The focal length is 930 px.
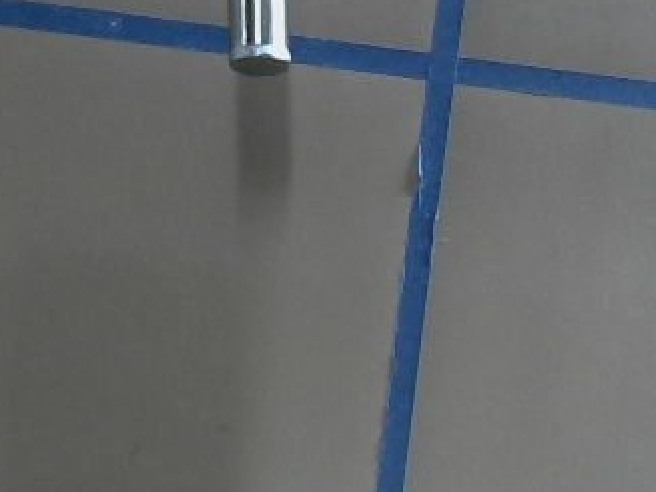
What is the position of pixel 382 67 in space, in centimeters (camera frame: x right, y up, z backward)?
(1.9, 6.4, -33.2)

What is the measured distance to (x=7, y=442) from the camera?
33.5 cm

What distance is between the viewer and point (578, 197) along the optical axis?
0.328m

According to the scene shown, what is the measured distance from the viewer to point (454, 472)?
0.328 metres

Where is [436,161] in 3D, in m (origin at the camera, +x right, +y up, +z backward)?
(0.039, 0.030, -0.331)

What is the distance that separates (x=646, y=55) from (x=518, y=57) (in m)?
0.047

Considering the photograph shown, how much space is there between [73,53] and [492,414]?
0.196m

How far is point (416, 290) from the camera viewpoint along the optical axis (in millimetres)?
330

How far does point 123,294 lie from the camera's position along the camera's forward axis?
1.098ft

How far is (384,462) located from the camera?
0.329 meters

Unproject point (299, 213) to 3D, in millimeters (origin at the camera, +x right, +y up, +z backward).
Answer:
(-10, 11, -333)

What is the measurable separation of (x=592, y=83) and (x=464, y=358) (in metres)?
0.109

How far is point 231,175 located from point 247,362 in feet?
0.218

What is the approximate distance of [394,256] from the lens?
0.331m

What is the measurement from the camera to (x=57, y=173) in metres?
0.337

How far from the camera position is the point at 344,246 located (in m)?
0.332

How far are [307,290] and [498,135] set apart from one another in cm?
8.8

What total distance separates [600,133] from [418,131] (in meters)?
0.066
